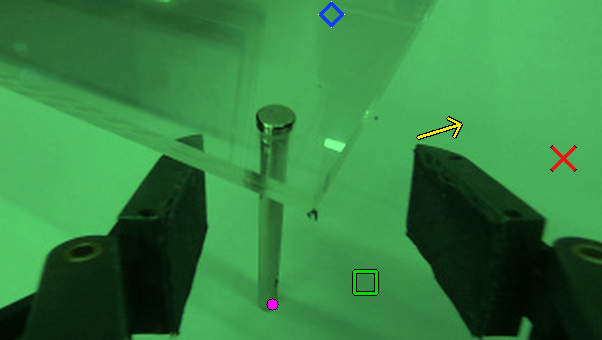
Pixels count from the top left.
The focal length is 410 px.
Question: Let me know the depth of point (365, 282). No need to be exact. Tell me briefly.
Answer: 131 millimeters or so.

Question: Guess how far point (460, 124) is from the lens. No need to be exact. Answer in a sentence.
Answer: It's about 165 millimeters away.

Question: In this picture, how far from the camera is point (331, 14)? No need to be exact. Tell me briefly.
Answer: Estimated at 204 millimeters.

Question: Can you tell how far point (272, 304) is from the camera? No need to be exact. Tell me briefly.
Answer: Depth: 125 millimeters.

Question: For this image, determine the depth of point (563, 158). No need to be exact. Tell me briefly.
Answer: About 155 millimeters.

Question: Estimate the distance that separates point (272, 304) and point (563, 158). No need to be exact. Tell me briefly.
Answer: Approximately 116 millimeters.

